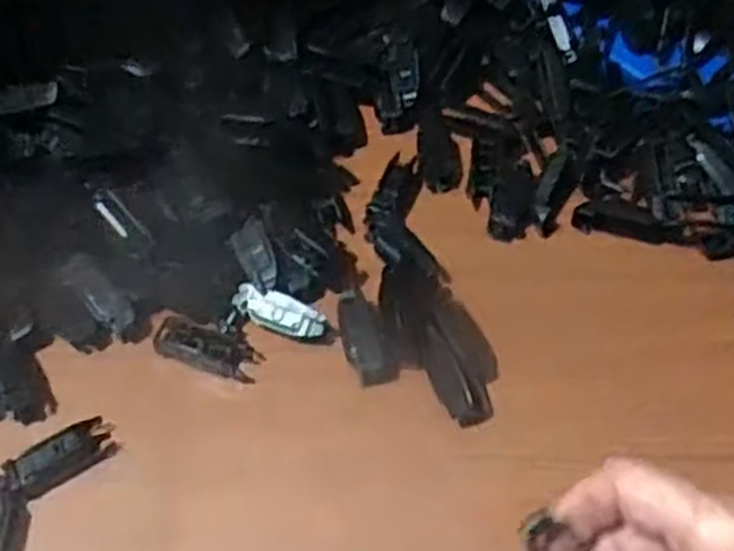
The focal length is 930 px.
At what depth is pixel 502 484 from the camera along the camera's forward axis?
42.2cm

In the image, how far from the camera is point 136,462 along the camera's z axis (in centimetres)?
42.8

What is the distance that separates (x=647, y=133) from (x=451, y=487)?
0.770ft

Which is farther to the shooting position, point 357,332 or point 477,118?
point 477,118

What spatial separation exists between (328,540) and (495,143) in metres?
0.25

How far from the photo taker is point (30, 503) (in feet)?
1.35

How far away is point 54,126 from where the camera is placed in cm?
48.3

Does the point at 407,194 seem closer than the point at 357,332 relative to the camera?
No

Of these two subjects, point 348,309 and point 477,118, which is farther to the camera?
point 477,118

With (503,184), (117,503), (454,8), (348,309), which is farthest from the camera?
(454,8)

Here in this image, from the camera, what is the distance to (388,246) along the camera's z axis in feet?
1.59

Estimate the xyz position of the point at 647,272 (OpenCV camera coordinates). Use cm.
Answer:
(14.4, -0.2, 48.6)

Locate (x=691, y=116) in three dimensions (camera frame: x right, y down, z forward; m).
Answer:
(0.177, -0.087, 0.516)

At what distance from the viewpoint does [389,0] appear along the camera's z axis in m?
0.56

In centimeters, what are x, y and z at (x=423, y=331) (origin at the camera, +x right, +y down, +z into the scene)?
(2.7, 2.7, 45.2)

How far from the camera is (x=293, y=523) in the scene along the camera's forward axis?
0.41 metres

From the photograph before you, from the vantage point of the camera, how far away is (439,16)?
56.9 centimetres

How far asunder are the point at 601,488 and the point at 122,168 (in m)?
0.29

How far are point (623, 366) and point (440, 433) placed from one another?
0.09 metres

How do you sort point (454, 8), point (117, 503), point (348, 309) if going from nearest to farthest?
point (117, 503)
point (348, 309)
point (454, 8)

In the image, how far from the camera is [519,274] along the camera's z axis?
19.56 inches

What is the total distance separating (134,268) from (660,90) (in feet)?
1.03

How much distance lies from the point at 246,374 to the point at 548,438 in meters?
0.15
